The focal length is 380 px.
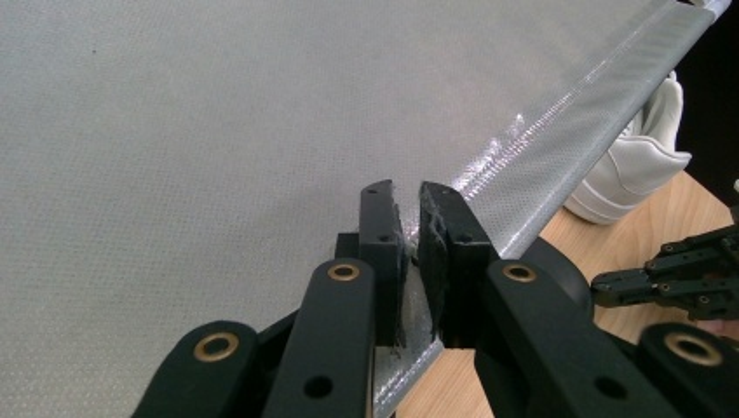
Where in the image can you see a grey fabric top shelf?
(218, 131)

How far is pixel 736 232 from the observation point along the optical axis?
283mm

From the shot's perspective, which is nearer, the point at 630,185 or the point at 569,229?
the point at 630,185

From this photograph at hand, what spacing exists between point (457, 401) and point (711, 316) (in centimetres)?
19.5

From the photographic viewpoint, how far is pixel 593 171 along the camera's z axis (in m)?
0.351

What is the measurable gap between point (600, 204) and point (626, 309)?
0.102 metres

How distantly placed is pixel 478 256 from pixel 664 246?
335mm

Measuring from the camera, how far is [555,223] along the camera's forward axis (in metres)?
0.382

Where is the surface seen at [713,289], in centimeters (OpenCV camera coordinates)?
(25.3, 5.9, 27.6)

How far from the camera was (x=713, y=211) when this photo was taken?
454 millimetres

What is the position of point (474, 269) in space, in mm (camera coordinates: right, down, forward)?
(22, 12, 79)

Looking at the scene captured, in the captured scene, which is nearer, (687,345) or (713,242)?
(687,345)

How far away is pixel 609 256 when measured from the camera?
0.381 metres

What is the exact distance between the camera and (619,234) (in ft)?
1.306

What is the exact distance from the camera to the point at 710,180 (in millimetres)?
500

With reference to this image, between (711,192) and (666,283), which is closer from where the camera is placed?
(666,283)

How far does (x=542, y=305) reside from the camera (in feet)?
0.210
